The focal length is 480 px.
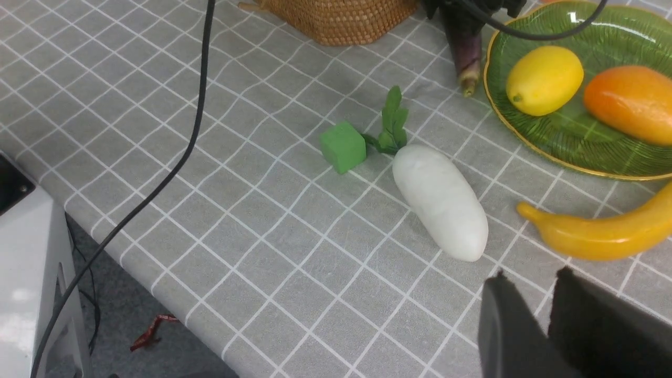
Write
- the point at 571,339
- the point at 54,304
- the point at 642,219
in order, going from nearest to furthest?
the point at 571,339
the point at 642,219
the point at 54,304

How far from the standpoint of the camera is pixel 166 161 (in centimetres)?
52.0

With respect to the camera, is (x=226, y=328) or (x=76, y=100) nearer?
(x=226, y=328)

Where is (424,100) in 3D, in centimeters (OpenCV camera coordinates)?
(9.0, -11.2, 54.7)

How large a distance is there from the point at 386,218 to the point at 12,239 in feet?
1.26

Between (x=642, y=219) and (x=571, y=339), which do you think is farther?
(x=642, y=219)

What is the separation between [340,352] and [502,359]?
0.34 m

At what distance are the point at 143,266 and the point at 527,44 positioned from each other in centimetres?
48.9

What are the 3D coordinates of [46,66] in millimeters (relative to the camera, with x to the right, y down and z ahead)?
(-381, -166, 608)

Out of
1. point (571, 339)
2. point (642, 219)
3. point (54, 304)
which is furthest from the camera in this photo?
point (54, 304)

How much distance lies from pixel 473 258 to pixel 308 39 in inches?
13.93

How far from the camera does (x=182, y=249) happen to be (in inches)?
18.27

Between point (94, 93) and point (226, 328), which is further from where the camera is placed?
point (94, 93)

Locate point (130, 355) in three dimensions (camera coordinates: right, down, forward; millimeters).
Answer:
(-583, 426, 1293)

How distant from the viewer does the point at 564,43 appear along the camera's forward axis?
1.868 ft

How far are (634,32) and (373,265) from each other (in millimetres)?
409

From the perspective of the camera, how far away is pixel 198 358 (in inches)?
50.30

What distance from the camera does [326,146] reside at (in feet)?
1.58

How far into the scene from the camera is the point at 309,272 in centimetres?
44.4

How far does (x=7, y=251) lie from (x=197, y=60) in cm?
29.9

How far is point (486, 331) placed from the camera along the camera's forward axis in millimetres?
93

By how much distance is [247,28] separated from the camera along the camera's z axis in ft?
2.05

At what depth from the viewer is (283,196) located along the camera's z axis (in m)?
0.49
